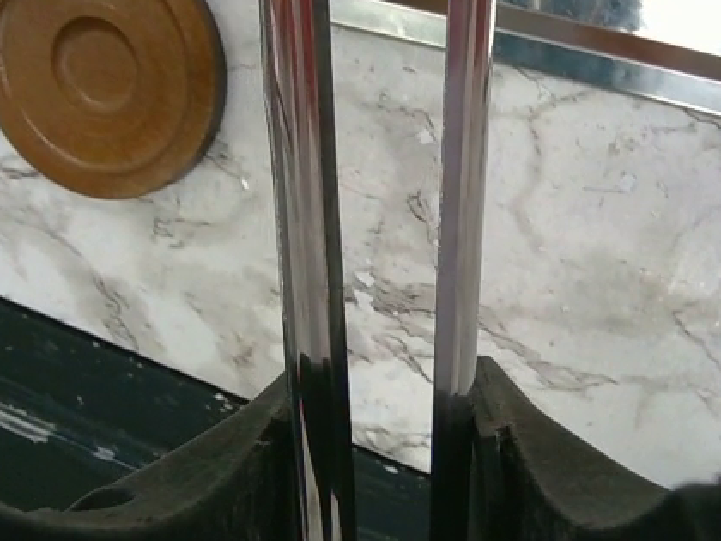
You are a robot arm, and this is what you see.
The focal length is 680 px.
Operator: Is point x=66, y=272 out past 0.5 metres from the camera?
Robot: No
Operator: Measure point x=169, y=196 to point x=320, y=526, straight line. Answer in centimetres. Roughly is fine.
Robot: Looks like 23 centimetres.
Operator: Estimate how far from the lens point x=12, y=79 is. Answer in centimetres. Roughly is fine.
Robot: Close to 30 centimetres.
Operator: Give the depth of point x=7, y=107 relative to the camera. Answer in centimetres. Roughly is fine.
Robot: Point x=7, y=107 sits about 31 centimetres away.
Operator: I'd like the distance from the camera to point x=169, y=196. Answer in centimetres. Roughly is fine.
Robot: About 31 centimetres.
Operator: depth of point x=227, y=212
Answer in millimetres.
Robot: Roughly 309 millimetres.
